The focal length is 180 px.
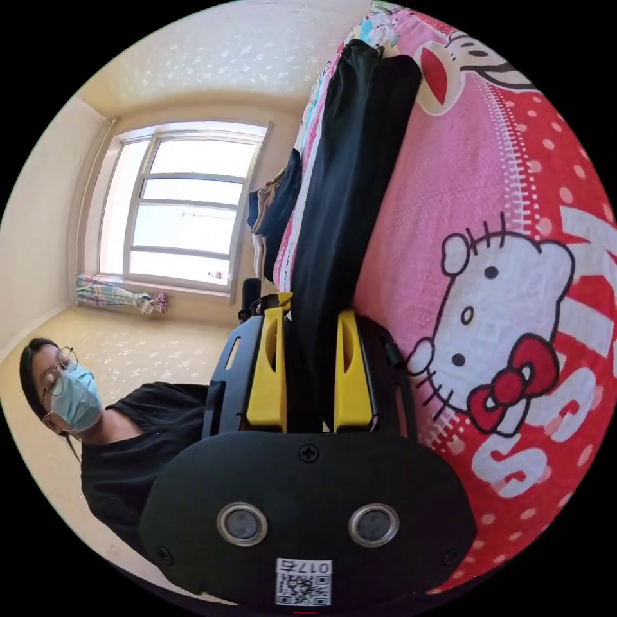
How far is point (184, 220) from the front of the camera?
1516 mm

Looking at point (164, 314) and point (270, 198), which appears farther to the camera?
point (164, 314)

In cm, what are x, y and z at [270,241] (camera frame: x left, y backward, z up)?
(17.9, -77.9, 33.4)

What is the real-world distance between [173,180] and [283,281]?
6.959 feet

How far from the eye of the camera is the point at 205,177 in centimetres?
139.0

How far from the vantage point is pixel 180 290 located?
5.215 feet

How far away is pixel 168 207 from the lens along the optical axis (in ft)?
4.58

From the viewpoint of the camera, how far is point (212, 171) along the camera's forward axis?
1.40m

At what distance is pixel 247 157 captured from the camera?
1445 mm

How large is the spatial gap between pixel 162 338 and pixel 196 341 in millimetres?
329

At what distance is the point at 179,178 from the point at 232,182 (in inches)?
25.24

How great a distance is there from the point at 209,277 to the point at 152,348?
0.97m

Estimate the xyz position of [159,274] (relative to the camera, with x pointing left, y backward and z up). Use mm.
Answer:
(1714, -1600, 460)

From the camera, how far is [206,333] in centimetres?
159.0

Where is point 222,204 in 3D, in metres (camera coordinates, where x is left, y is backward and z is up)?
(0.925, -1.555, 1.162)

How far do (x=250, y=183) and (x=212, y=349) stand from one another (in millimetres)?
1559

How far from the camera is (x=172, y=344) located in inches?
49.40

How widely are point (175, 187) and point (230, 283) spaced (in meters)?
1.31

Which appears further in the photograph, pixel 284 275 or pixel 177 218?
pixel 177 218

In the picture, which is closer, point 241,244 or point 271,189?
point 271,189

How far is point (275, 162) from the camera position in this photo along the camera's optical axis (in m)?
1.33
